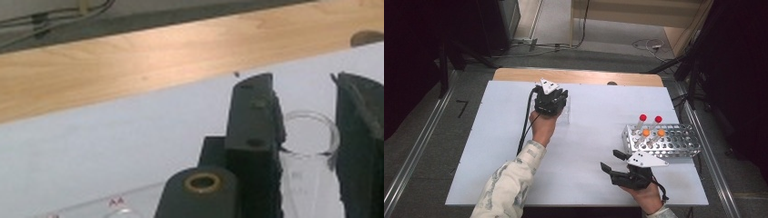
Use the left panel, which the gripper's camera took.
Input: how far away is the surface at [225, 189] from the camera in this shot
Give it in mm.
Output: 73
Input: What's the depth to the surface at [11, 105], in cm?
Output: 35.3
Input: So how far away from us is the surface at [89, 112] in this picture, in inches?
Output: 12.6
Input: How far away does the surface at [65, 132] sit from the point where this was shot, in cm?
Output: 30.6
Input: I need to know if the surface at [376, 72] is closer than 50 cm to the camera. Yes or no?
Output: yes
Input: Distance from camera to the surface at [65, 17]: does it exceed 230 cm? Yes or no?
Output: no
